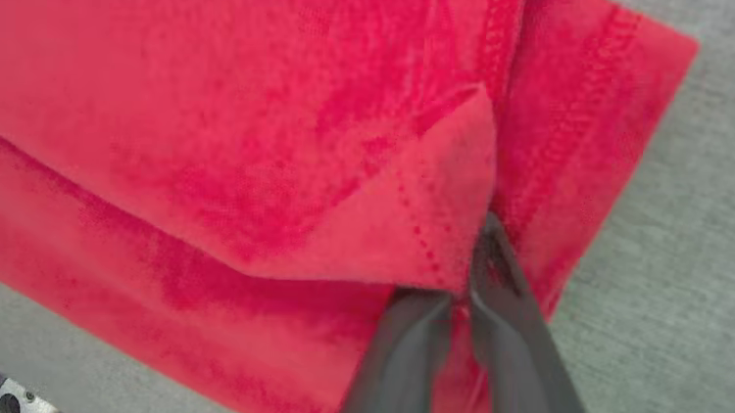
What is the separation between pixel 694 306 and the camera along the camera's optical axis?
101 mm

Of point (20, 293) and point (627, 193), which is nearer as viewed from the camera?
point (627, 193)

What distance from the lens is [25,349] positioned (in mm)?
177

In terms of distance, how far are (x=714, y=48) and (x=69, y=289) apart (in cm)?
19.2

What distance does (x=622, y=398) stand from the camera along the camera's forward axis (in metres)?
0.108

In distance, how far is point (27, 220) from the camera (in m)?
0.163

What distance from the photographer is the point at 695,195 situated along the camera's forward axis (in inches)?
3.89

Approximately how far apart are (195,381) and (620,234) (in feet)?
0.413

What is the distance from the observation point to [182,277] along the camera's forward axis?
0.478 feet

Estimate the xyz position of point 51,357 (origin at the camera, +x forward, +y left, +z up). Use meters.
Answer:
(0.173, 0.102, -0.049)

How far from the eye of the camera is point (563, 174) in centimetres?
10.2

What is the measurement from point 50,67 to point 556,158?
0.139 metres

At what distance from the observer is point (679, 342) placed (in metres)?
0.102

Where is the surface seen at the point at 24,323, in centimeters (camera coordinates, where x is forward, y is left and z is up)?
(17.5, 11.1, -3.8)

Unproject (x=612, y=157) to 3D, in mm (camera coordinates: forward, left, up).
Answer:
(97, -53, 11)

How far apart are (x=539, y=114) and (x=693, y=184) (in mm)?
39

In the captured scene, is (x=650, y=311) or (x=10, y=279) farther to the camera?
(x=10, y=279)

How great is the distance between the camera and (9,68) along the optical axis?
0.152m

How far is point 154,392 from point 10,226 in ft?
0.225
